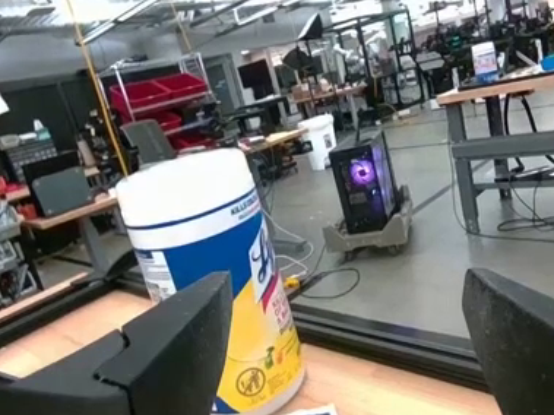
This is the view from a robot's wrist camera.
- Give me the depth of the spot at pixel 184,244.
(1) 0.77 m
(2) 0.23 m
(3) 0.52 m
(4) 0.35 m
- 4
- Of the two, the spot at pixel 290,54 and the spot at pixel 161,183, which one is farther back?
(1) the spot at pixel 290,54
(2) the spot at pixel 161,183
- 1
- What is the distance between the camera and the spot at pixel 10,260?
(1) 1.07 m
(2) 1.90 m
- 2
